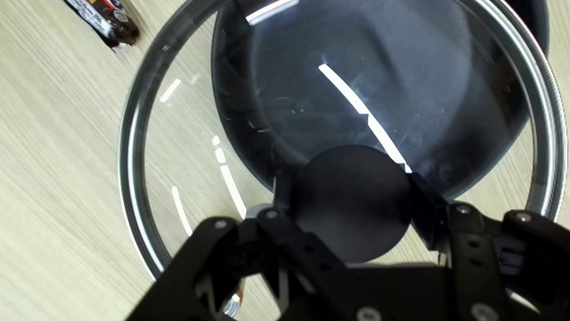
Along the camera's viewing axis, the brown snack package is 29 cm out.
